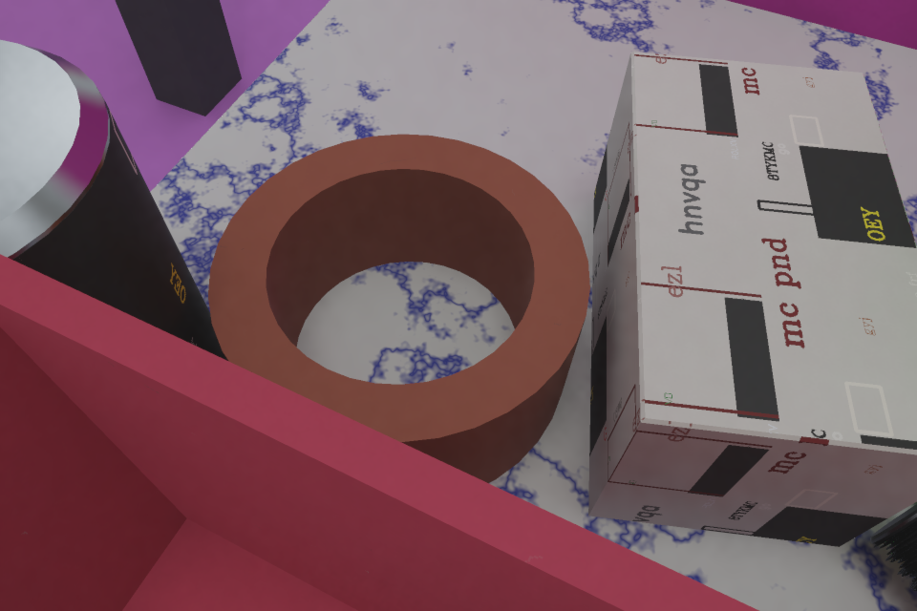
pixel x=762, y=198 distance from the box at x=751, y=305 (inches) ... 1.5
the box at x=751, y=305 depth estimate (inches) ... 6.8
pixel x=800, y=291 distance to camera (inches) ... 6.9
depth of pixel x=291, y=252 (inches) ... 8.6
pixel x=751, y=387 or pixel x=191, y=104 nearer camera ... pixel x=751, y=387
